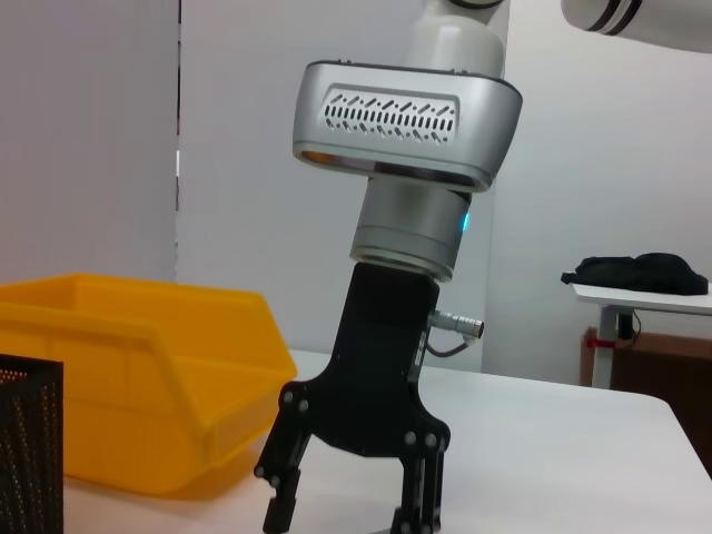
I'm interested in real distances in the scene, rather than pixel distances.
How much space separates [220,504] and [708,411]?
7.404 feet

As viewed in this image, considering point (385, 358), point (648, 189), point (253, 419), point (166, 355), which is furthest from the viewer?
point (648, 189)

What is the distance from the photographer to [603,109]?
252.2 centimetres

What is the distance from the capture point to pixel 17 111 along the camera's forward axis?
23.94 inches

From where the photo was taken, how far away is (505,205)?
2637 millimetres

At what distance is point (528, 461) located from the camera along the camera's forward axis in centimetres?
54.1

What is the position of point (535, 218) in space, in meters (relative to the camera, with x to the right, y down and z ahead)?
(0.719, -0.199, 2.616)

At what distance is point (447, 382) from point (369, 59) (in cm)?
38.2

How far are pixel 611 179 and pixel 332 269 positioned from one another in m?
2.004

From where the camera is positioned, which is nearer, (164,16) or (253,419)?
(253,419)

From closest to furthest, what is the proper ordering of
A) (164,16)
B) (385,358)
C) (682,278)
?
(385,358), (164,16), (682,278)

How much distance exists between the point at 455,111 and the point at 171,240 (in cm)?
63.3

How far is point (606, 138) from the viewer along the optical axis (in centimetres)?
253.0

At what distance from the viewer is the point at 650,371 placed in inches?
91.02

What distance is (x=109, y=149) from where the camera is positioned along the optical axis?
73.2cm

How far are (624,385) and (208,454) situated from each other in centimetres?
218.1

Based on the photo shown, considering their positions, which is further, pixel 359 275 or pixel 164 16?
pixel 164 16

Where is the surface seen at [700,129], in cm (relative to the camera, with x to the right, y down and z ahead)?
(126.7, -50.8, 246.8)

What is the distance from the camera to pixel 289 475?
35.5 centimetres

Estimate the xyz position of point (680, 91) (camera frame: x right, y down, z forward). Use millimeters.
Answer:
(1193, -644, 2465)

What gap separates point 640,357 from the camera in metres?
2.312

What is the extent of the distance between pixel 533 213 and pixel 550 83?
0.483 m
